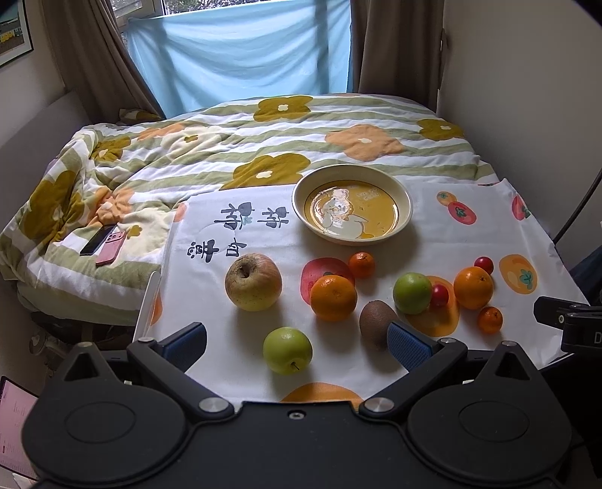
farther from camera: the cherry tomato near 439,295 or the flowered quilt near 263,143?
The flowered quilt.

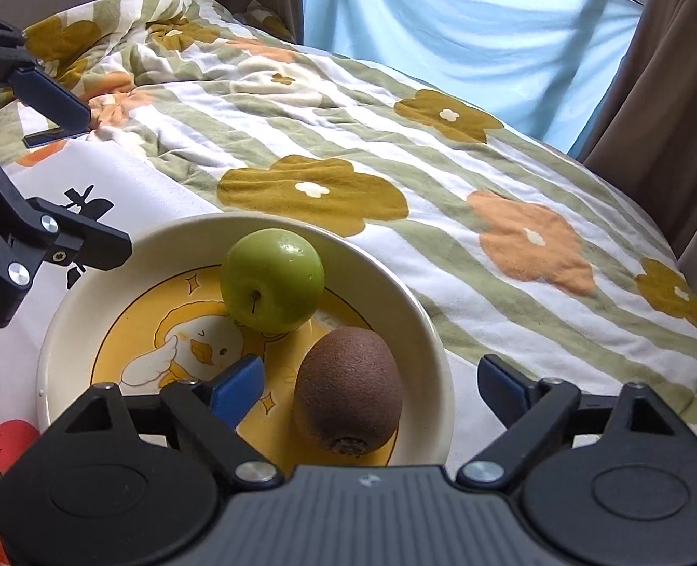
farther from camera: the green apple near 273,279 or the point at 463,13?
The point at 463,13.

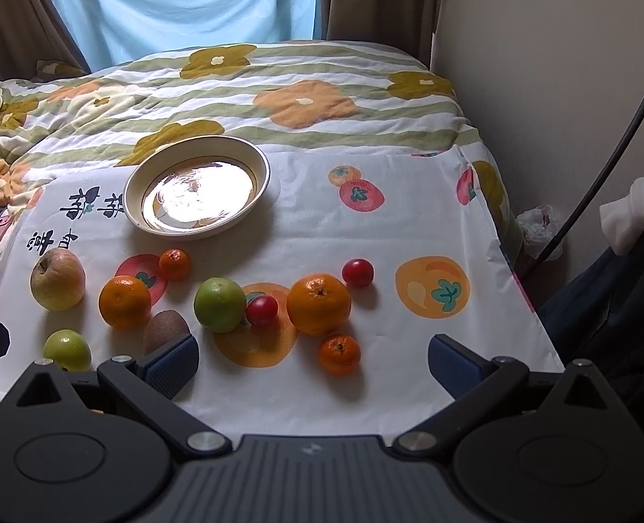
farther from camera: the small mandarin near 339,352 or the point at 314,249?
The point at 314,249.

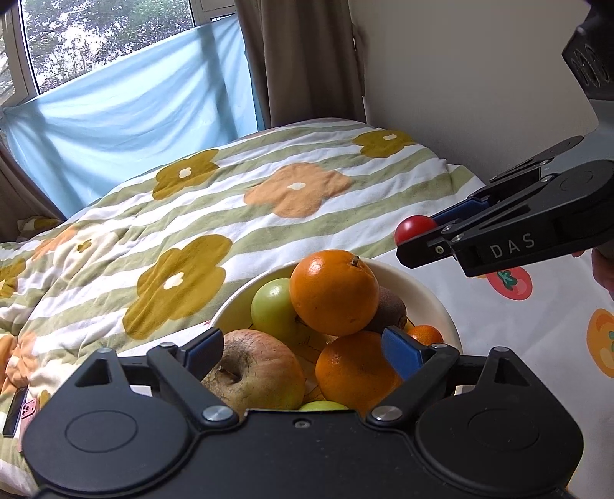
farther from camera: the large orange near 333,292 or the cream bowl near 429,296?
The cream bowl.

